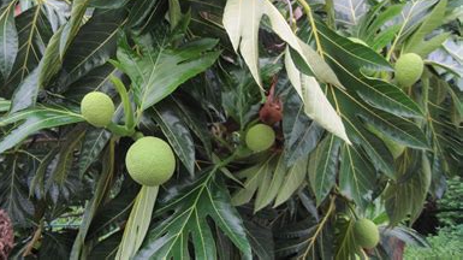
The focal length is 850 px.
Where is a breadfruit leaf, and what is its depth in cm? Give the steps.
Pixel: (162, 66)
Edge pixels: (129, 76), (218, 51)
Size in the image = sqrt((218 - 129)**2 + (76 - 51)**2) = 92 px
Real size ~ 18.6 cm
Depth = focal length * real size / size in the image = 850 * 18.6 / 92 = 171.8 cm
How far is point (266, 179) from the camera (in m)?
1.89
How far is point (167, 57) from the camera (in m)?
1.73
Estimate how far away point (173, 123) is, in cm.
172.0
